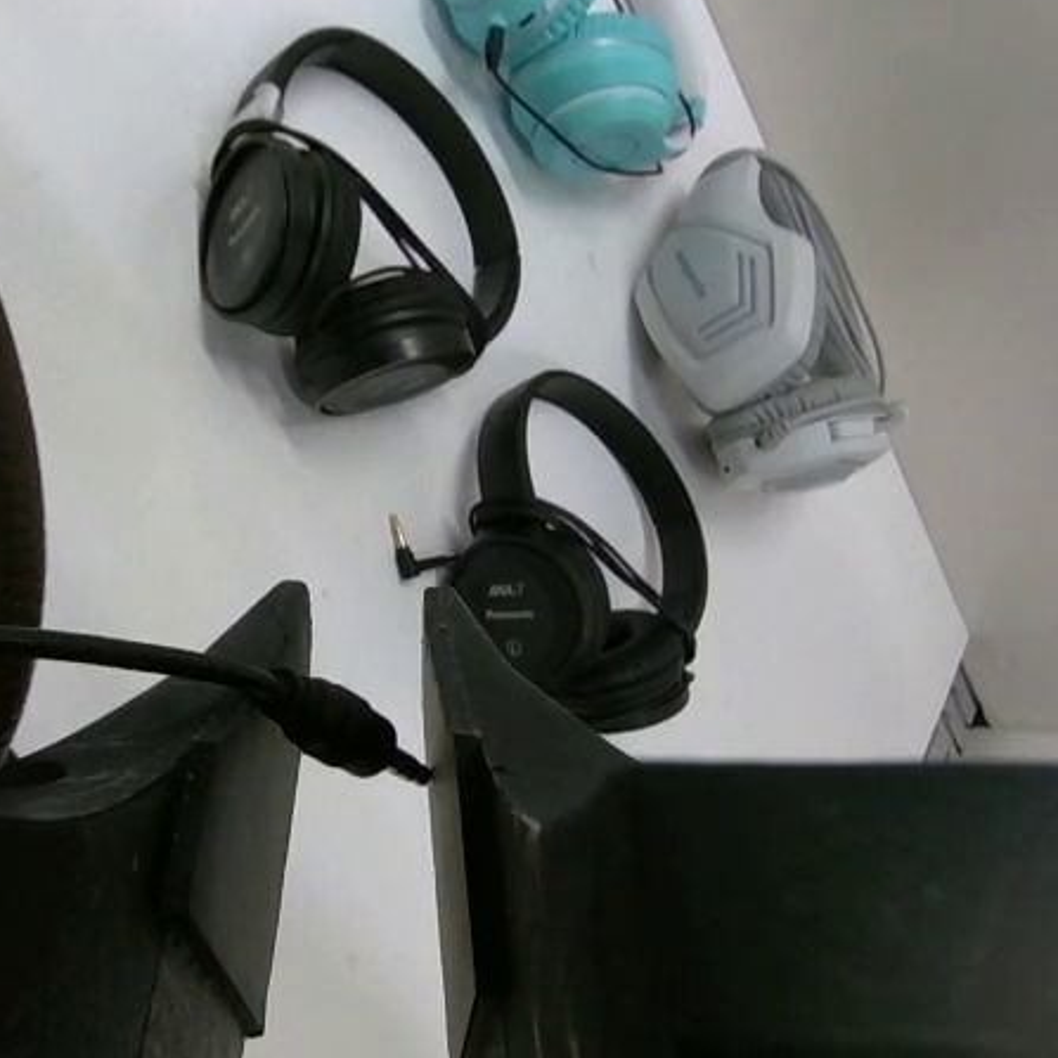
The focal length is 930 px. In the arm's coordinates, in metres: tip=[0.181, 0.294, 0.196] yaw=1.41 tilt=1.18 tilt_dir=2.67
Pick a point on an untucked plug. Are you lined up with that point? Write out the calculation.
Untucked plug: at (344, 737)
Going straight down, the gripper lands at: (30, 639)
Offset right in the image ≈ -0.017 m (measured parallel to the ground, though from here the point appears right of the landing spot)
Offset up in the image ≈ -0.019 m
Image right, in the arm's axes = (cos(yaw), sin(yaw)) = (cos(1.41), sin(1.41)) = (0.160, 0.987)
Image up, in the arm's axes = (-sin(yaw), cos(yaw)) = (-0.987, 0.160)
Move = offset right × image right + offset up × image up = -0.017 × (0.160, 0.987) + (-0.019) × (-0.987, 0.160) = (0.016, -0.020) m
New position = tip + move = (0.181, 0.294) + (0.016, -0.020) = (0.197, 0.274) m
Distance to move = √(0.016² + (-0.020)²) = 0.026 m
Lined up (within 0.02 m)? 0.026 ≥ 0.02, so no
